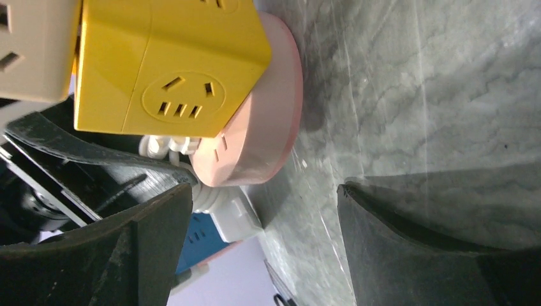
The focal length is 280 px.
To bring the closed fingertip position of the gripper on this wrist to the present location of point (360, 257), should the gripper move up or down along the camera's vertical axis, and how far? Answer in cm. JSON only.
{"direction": "down", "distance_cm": 2.2}

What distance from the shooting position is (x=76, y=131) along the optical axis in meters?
0.199

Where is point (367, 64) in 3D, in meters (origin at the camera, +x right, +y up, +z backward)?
(0.033, 0.031, -0.098)

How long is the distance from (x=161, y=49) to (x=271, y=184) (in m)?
0.243

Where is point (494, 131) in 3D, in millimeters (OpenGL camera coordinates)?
(53, 5, -66)

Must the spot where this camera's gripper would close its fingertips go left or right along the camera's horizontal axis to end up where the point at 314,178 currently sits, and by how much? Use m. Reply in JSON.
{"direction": "right", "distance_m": 0.032}

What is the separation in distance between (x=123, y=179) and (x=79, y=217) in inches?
1.74

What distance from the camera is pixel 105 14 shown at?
0.258ft

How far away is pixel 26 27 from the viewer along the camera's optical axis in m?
0.078

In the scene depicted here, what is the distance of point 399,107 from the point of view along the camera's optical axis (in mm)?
92

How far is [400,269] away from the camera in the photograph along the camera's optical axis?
0.232 ft

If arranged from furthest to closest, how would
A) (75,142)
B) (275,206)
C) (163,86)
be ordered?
(275,206) > (75,142) > (163,86)

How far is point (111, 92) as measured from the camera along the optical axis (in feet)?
0.322

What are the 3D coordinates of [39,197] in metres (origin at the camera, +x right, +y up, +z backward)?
(-0.192, -0.037, -0.223)

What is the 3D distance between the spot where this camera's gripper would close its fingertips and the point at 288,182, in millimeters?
101

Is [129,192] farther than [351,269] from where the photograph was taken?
Yes

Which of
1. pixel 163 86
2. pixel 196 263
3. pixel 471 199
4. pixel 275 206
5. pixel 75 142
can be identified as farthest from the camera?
pixel 275 206

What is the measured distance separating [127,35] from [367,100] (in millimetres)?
84

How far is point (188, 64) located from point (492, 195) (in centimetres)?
10.1

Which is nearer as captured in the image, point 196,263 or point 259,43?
point 259,43

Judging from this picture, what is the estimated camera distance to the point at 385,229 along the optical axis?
0.082 meters

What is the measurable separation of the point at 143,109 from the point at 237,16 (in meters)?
0.052

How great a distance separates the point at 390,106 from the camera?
0.314ft

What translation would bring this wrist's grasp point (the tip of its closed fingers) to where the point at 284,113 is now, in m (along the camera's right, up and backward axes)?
(0.010, 0.036, 0.022)

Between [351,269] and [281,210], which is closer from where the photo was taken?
[351,269]

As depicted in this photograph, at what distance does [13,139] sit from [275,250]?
39.9cm

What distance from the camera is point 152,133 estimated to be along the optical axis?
0.398 ft
